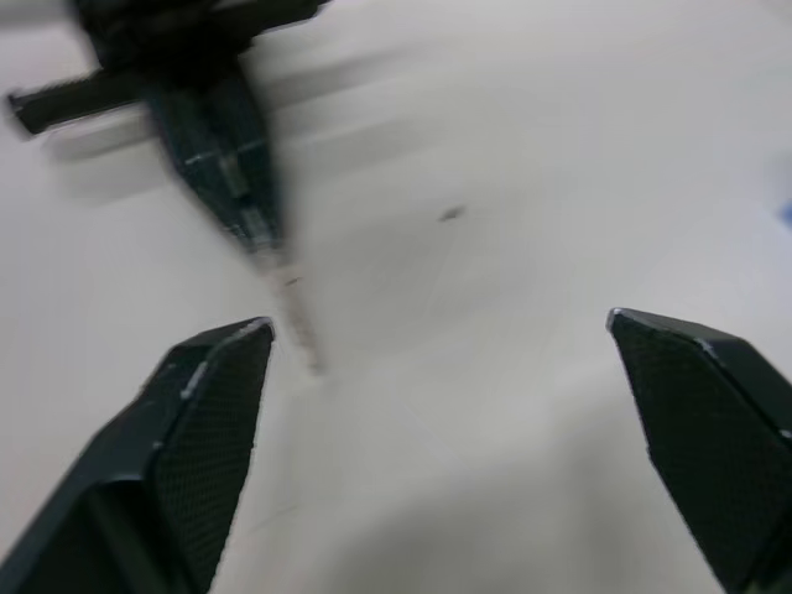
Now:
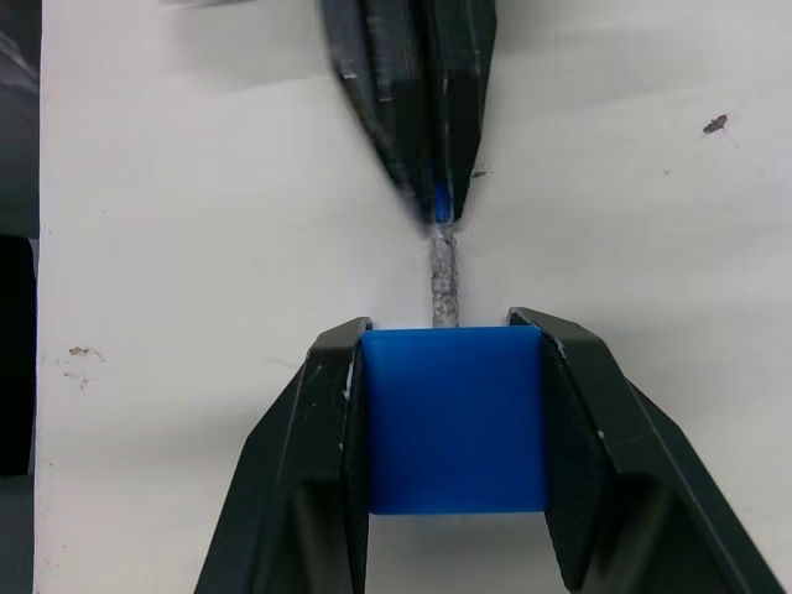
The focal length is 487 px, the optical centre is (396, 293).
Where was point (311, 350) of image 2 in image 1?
on the gripper
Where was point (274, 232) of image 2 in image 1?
hidden
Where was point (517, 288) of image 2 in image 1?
[376, 364]
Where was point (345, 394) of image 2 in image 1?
on the gripper
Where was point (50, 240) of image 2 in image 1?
out of view
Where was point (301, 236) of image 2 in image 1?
hidden
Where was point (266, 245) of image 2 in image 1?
hidden
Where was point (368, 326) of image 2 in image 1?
on the gripper
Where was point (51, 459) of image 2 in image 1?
out of view
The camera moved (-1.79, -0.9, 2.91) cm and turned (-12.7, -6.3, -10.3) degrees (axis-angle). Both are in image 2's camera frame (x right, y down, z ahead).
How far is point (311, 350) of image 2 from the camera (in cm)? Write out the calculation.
In image 1: it moves with the camera, so can't triangulate
Depth by eye ≈ 7.7 cm
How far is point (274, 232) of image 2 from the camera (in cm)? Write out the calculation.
In image 1: hidden, so can't triangulate
Depth by eye ≈ 11.0 cm
